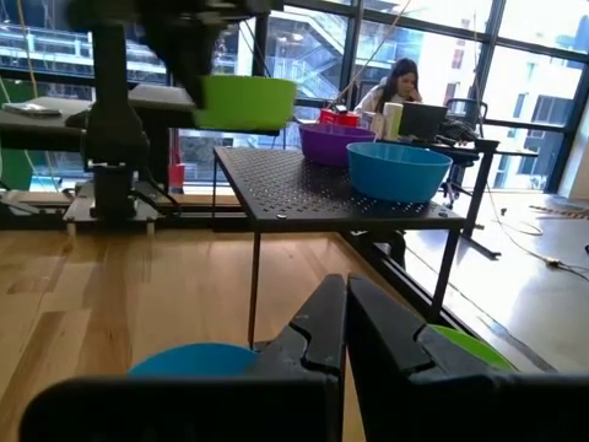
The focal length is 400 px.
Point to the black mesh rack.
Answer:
(315, 184)

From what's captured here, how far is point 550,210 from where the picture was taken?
4.34m

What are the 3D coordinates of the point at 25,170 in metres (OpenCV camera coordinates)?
(-1.683, -0.318, 2.533)

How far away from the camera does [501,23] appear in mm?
3875

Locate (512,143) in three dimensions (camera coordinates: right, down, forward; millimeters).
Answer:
(2518, -900, 4485)

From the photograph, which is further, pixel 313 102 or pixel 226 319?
pixel 313 102

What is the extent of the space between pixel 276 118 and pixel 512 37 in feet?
15.00

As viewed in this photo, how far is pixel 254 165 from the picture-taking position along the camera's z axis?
20.74 inches

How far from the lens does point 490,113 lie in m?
4.25

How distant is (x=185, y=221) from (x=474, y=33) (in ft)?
12.97

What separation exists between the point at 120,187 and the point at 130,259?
13.6cm

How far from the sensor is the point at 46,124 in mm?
1016

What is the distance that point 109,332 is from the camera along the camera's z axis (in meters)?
0.39

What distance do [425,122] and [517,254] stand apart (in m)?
1.51

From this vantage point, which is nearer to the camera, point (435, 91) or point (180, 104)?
point (180, 104)

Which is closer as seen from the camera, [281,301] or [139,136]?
[281,301]

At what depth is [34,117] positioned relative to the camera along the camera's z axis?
107.6 centimetres

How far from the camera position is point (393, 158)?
0.51 meters
